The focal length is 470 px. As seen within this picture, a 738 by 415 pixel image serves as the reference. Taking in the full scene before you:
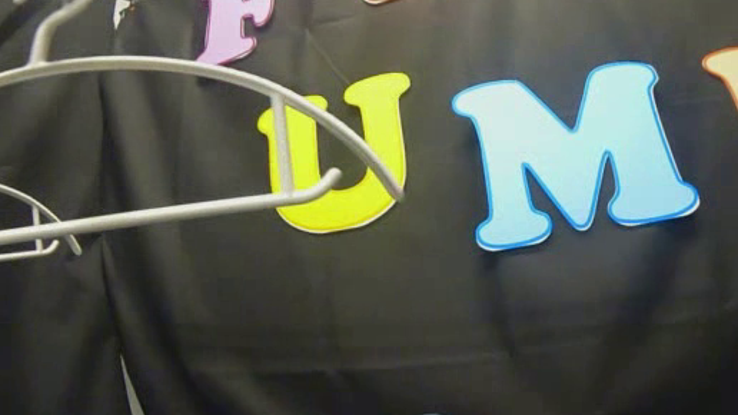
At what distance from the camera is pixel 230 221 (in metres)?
0.931

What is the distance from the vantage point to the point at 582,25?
734 mm

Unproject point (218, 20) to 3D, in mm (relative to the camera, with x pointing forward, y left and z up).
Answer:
(1088, 415, 564)

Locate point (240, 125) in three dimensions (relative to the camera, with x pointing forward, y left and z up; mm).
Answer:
(1009, 296, 214)

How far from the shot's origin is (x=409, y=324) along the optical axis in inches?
28.58

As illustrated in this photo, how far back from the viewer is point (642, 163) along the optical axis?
0.630m

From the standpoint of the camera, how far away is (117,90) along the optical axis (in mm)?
1119

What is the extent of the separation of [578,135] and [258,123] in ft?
2.209

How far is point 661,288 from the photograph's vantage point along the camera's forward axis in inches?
23.05

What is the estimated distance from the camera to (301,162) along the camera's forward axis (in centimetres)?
92.7

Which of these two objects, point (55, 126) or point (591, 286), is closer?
point (591, 286)

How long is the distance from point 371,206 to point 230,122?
17.30 inches

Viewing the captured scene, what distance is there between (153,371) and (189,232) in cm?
39.0

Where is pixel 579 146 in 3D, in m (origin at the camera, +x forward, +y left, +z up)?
(0.680, -0.339, 0.116)

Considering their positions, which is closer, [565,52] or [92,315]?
[565,52]

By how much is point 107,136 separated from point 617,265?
1256 mm

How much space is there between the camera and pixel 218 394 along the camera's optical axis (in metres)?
0.850

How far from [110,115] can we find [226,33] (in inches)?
16.04

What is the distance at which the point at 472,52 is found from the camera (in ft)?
2.664

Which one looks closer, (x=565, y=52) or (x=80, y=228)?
(x=80, y=228)

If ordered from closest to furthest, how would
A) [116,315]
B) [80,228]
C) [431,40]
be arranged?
[80,228] → [431,40] → [116,315]

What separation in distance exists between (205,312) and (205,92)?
597mm

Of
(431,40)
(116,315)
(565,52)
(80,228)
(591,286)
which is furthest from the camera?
(116,315)
